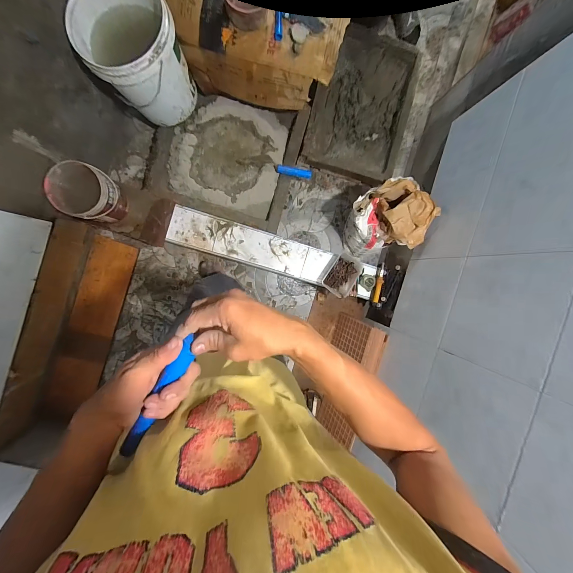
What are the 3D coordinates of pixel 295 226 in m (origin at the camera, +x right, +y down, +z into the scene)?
(0.046, -0.298, 1.292)

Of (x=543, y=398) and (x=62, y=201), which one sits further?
(x=62, y=201)

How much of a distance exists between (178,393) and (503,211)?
896 mm

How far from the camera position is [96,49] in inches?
33.72

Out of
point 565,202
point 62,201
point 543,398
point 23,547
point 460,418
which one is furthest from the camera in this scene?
point 62,201

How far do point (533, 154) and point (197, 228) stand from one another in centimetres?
109.9

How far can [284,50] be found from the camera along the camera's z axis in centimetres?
91.4

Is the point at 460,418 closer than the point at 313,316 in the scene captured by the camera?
Yes

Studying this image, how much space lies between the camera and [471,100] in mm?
1011

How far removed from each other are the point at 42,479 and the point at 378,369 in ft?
3.311

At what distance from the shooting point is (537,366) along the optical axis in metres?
0.542

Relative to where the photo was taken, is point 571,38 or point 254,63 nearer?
point 571,38

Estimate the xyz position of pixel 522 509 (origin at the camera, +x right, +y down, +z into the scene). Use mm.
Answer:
(447, 422, 496)

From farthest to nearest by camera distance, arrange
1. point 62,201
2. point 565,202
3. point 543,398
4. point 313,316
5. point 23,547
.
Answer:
point 313,316
point 62,201
point 565,202
point 543,398
point 23,547

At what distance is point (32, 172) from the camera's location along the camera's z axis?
860 millimetres

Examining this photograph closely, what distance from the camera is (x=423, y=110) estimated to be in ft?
4.244

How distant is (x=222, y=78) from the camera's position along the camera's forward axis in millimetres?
1017

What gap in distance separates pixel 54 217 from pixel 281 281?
934 mm

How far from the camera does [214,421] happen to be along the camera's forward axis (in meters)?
0.311

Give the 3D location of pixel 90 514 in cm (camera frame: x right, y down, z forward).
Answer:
(-16.9, 19.7, 22.6)

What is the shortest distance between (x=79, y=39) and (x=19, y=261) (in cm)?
73.7

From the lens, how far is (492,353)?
65.2 centimetres

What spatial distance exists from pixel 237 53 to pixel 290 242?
2.259ft
